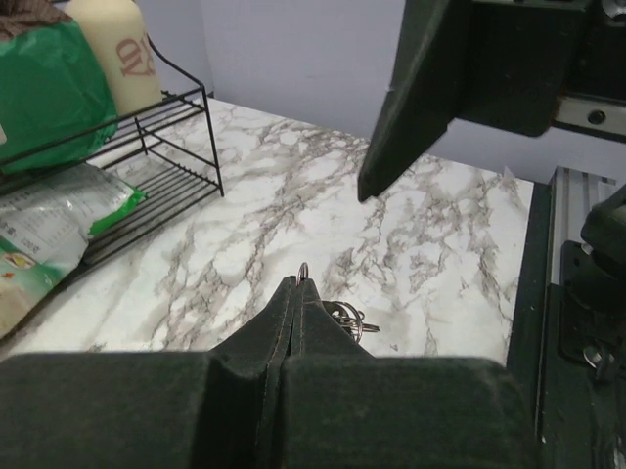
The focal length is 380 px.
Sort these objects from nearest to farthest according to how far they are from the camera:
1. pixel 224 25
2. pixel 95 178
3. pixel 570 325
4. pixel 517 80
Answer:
pixel 517 80, pixel 570 325, pixel 95 178, pixel 224 25

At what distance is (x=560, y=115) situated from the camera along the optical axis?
0.518 feet

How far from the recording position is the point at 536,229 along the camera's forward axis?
21.69 inches

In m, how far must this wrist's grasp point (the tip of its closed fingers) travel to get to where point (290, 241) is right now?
0.368

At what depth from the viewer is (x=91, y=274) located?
46.4cm

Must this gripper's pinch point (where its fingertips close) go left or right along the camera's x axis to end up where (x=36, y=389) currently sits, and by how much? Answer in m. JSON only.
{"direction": "left", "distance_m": 0.017}

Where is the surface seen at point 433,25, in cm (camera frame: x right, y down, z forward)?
(4.0, -7.3, 12.9)

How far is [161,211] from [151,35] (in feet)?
1.253

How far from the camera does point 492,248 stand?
1.695ft

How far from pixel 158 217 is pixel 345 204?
272 millimetres

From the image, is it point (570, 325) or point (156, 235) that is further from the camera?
point (156, 235)

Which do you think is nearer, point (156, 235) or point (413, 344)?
point (413, 344)

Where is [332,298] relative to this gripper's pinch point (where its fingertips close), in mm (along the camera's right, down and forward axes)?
(25, 50, 296)

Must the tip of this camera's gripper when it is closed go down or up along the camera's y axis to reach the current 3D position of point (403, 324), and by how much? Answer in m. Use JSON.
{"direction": "down", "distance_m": 0.076}

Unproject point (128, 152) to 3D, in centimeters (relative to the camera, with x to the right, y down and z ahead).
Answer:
(-32.1, -14.8, 65.3)

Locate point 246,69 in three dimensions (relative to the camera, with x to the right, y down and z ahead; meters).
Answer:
(-0.149, -0.369, 0.829)

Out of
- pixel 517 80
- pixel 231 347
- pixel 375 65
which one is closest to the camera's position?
pixel 231 347

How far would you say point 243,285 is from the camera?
45.7 centimetres

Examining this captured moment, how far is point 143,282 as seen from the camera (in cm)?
45.5

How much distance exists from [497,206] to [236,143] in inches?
18.22

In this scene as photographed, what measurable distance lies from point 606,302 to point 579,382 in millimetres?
100

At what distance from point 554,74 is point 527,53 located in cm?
1.3

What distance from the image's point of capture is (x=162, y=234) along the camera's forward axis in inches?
20.40

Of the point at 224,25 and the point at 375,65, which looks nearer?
the point at 375,65

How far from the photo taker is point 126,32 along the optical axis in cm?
40.9

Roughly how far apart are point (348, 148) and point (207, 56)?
411 millimetres

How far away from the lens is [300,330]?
0.306ft
